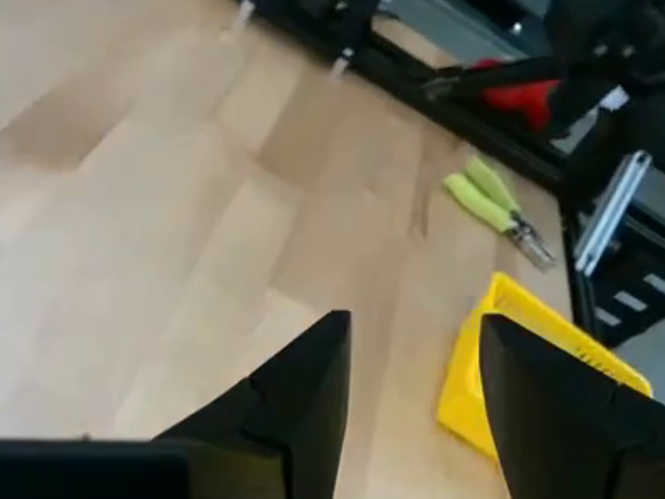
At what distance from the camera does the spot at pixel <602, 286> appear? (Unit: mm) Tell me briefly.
692 mm, roughly.

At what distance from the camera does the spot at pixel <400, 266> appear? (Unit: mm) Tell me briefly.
441 mm, roughly.

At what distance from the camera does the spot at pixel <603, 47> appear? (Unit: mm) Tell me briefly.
362 mm, roughly.

